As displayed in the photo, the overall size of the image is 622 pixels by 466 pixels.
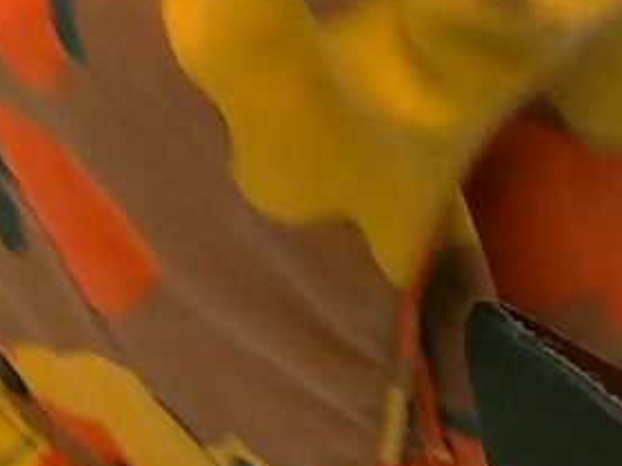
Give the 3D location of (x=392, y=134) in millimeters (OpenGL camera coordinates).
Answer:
(10, 13, -114)

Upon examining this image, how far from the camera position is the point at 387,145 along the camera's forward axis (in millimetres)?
116

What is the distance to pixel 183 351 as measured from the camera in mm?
173

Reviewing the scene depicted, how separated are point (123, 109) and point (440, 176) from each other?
56 millimetres

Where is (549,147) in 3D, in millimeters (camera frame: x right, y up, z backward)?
(33, 12, -126)

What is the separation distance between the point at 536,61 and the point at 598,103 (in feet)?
0.07

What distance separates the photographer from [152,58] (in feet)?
0.43

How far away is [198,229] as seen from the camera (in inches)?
5.85

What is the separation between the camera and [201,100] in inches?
5.08

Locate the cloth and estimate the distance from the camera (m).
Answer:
[265, 83], 0.120 m

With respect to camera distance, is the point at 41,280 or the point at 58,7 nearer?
the point at 58,7

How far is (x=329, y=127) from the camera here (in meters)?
0.12

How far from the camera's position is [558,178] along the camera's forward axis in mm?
128

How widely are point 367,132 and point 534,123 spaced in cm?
2.4

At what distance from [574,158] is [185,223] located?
0.06 m

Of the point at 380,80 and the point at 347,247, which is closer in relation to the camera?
the point at 380,80

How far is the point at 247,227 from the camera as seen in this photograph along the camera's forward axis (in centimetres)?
14.1

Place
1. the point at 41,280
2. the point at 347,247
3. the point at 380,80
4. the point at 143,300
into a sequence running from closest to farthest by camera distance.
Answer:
the point at 380,80, the point at 347,247, the point at 143,300, the point at 41,280
